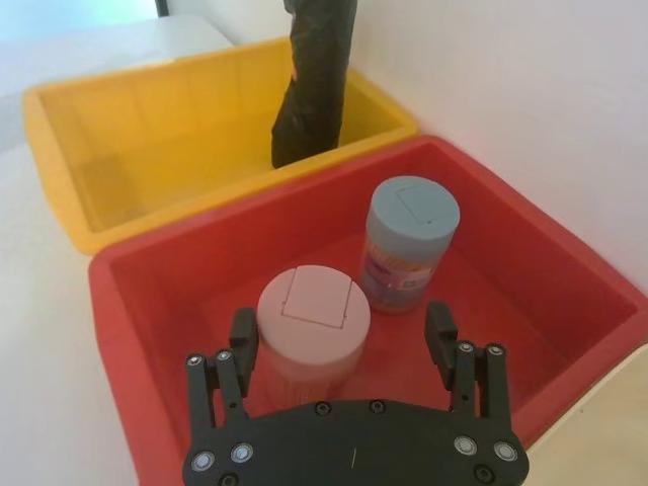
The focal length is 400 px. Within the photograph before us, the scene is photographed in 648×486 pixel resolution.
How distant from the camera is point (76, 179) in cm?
24.0

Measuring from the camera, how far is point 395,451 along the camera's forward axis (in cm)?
10.1

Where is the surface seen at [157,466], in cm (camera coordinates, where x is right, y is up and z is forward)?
(-6.0, -8.0, 14.1)

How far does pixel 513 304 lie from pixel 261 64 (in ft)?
0.956

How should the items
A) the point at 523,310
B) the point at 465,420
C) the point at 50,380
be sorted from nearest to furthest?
1. the point at 465,420
2. the point at 50,380
3. the point at 523,310

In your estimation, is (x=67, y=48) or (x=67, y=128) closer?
(x=67, y=128)

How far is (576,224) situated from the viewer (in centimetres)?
23.0

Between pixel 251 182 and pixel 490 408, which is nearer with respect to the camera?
pixel 490 408

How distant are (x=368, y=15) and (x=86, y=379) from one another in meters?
0.318

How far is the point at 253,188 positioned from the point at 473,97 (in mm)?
154

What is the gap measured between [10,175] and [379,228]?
0.313 metres

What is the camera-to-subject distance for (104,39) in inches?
19.09

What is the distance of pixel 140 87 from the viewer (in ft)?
1.043

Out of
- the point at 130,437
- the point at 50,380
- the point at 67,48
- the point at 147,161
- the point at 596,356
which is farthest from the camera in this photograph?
the point at 67,48

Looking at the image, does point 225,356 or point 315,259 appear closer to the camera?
point 225,356

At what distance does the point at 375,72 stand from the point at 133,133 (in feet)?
0.690

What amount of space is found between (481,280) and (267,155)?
210mm

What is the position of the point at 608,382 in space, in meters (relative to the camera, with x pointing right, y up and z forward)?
(0.119, -0.059, 0.166)

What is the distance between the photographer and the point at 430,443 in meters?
0.102

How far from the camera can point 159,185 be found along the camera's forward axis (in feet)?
1.069

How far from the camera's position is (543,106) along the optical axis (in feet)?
0.731

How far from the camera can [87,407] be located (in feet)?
0.714

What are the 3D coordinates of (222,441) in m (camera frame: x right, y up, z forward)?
(-0.028, -0.054, 0.108)
